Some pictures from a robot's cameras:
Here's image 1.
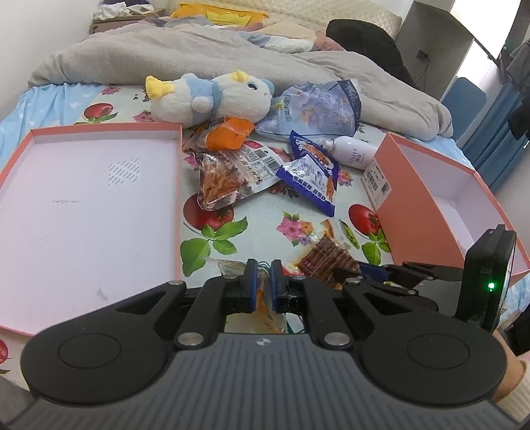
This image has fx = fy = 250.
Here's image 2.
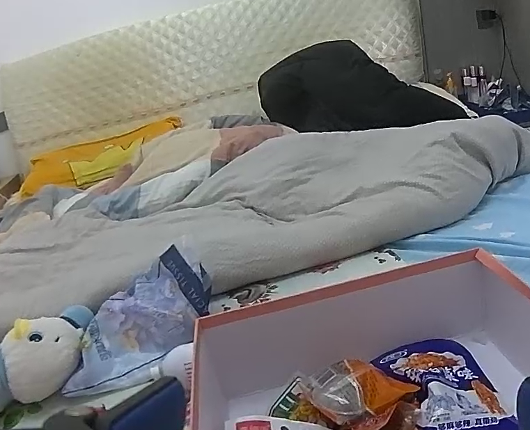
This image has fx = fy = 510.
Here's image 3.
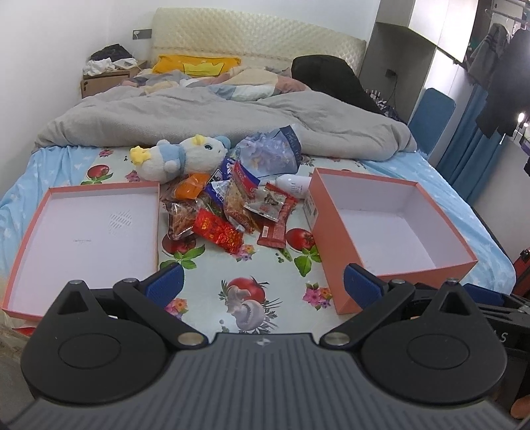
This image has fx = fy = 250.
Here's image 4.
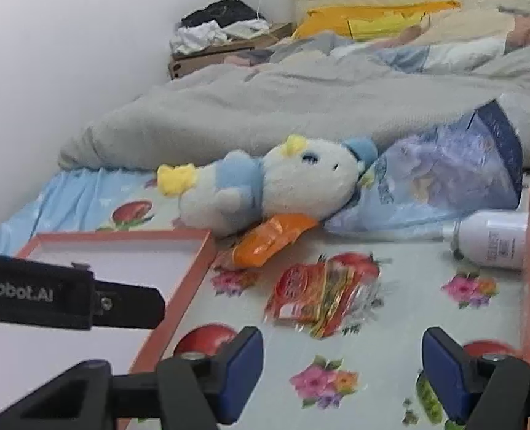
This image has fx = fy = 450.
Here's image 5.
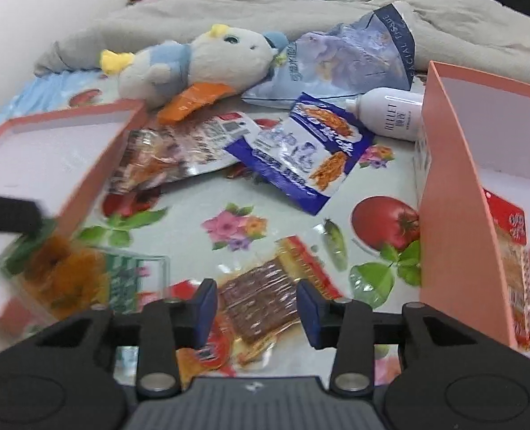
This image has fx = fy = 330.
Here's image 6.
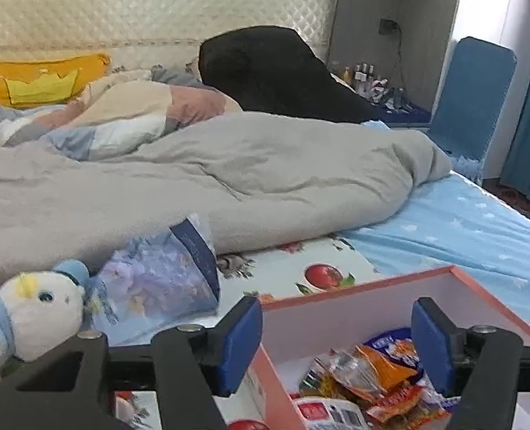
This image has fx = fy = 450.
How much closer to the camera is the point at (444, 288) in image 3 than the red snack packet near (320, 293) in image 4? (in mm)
373 millimeters
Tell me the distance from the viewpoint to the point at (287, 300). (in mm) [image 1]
102 millimeters
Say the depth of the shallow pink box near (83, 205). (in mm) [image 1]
271 millimeters
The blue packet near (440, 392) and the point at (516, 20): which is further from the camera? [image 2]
The point at (516, 20)
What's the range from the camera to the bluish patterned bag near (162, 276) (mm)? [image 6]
637 millimeters
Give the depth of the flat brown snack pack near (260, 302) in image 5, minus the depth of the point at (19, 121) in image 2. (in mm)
-1815 millimeters
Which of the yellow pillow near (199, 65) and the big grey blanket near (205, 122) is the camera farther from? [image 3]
The yellow pillow
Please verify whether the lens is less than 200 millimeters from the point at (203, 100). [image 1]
Nope
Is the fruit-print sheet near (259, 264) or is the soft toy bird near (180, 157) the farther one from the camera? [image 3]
The soft toy bird
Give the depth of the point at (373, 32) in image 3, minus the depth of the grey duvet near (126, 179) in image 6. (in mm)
742 millimeters
